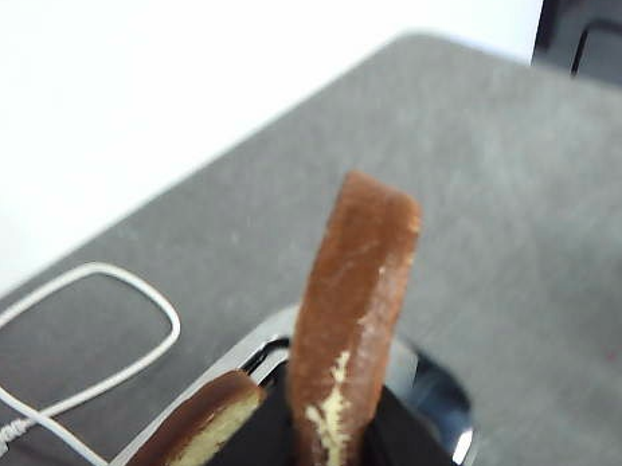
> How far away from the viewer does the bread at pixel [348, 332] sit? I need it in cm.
8.9 cm
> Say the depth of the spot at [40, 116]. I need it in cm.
61.3 cm
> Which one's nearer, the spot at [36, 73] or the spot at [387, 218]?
the spot at [387, 218]
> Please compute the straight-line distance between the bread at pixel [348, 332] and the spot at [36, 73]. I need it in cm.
59.0 cm
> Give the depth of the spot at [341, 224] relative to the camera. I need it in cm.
9.9 cm
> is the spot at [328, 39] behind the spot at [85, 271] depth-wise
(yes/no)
yes
